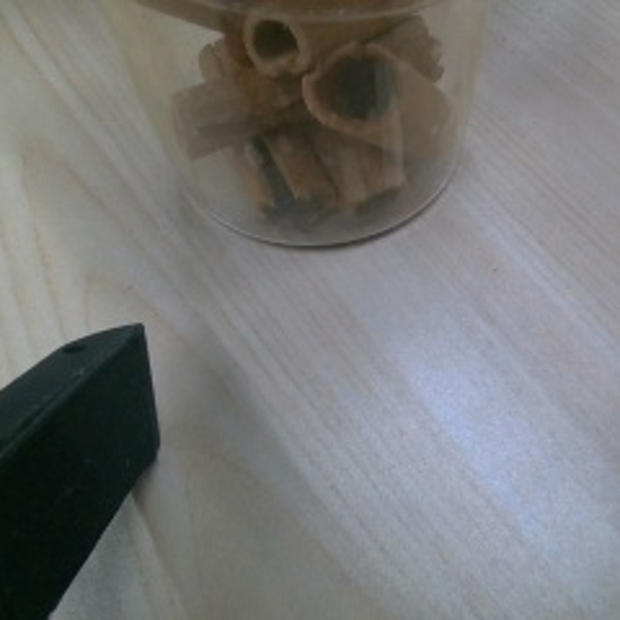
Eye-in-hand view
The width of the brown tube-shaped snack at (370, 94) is 1.4cm.
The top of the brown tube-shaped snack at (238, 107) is 3.5cm above the work surface.
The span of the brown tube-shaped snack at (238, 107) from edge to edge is 1.1cm.
